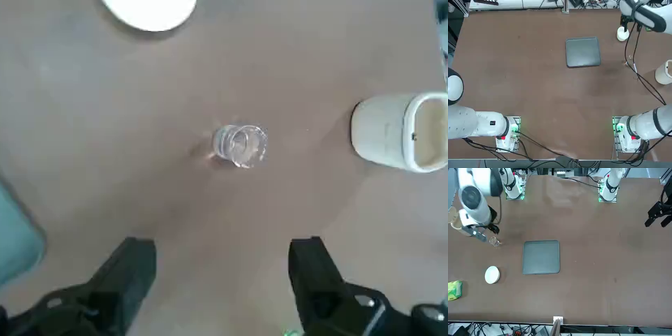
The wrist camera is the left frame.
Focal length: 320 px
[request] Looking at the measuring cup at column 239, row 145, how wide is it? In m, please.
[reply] 0.063
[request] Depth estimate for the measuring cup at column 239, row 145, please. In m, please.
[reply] 0.502
